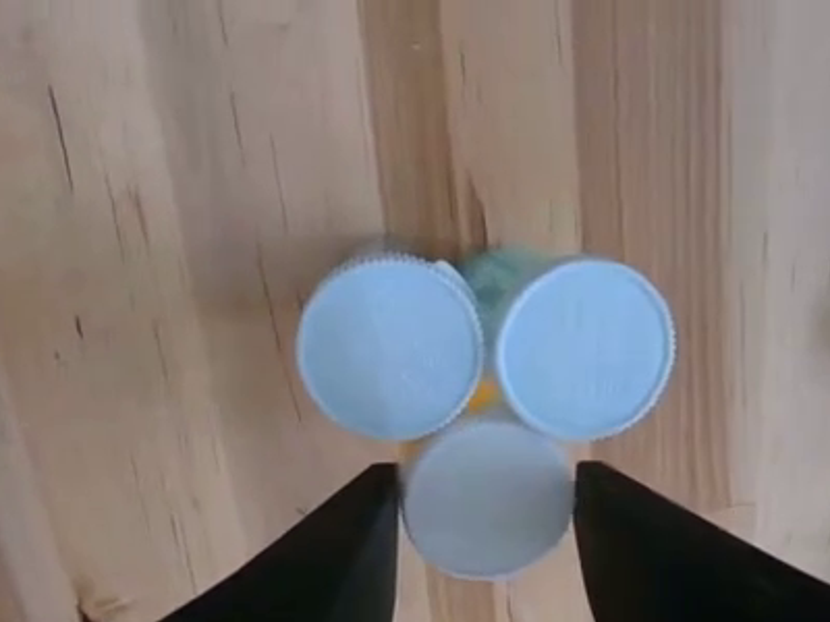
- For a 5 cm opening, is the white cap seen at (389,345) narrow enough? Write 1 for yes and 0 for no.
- 1
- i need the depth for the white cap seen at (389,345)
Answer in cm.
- I'd say 9.4 cm.
